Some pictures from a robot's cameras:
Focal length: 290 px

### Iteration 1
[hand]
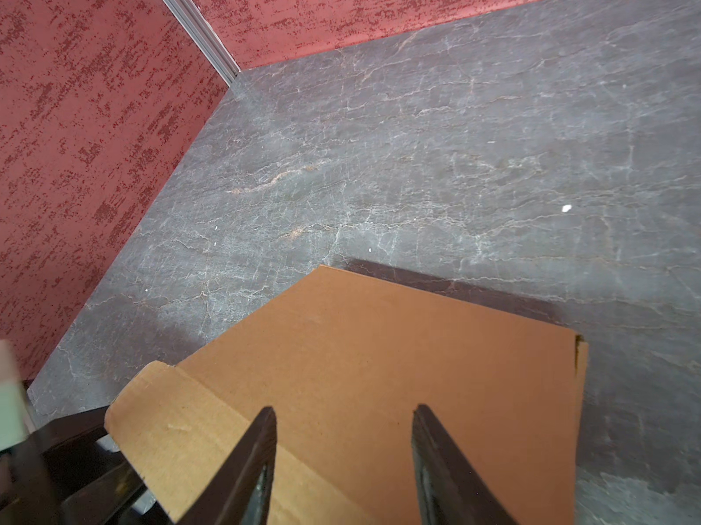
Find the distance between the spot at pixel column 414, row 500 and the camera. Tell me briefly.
111 millimetres, roughly.
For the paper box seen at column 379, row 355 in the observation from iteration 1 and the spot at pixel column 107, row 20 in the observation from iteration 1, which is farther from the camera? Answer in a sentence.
The spot at pixel column 107, row 20 in the observation from iteration 1 is further.
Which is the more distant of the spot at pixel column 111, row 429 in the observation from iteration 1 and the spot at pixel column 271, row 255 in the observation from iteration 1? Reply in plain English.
The spot at pixel column 271, row 255 in the observation from iteration 1.

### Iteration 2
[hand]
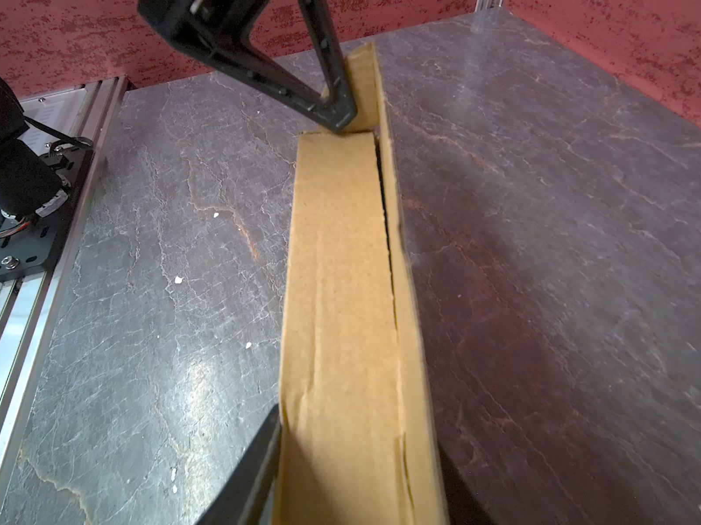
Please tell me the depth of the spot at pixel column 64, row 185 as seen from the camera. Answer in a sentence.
I'd estimate 338 millimetres.
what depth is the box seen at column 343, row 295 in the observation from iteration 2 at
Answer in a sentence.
It's about 103 millimetres away.

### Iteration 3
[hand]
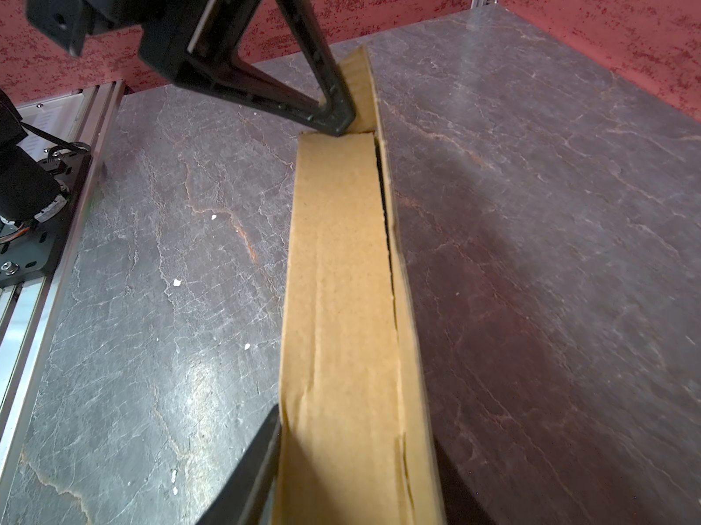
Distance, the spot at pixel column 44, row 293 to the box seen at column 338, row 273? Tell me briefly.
About 352 millimetres, straight-line.
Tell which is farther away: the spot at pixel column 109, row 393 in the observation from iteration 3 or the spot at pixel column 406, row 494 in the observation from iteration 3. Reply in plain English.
Farther: the spot at pixel column 109, row 393 in the observation from iteration 3
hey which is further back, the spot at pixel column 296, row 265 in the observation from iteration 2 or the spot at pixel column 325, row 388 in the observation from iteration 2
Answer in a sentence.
The spot at pixel column 296, row 265 in the observation from iteration 2 is further away.
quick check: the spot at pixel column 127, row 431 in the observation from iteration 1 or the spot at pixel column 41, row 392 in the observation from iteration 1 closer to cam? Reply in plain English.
The spot at pixel column 127, row 431 in the observation from iteration 1, I think.
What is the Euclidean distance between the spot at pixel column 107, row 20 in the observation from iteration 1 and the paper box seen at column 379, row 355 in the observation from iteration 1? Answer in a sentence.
They're about 734 millimetres apart.
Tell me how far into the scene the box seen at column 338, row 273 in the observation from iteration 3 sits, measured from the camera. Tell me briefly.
Roughly 108 millimetres from the viewpoint.
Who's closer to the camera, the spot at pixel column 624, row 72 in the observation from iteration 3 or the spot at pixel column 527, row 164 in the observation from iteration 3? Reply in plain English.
The spot at pixel column 527, row 164 in the observation from iteration 3.
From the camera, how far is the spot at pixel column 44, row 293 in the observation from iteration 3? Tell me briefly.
Maybe 286 millimetres.
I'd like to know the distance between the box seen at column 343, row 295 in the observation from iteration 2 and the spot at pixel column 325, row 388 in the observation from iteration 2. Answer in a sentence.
The distance is about 29 millimetres.
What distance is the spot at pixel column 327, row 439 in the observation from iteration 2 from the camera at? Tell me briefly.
79 millimetres or so.
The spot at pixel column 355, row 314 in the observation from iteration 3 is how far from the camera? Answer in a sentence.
I'd say 99 millimetres.
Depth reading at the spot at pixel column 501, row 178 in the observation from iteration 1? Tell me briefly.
Looks like 284 millimetres.
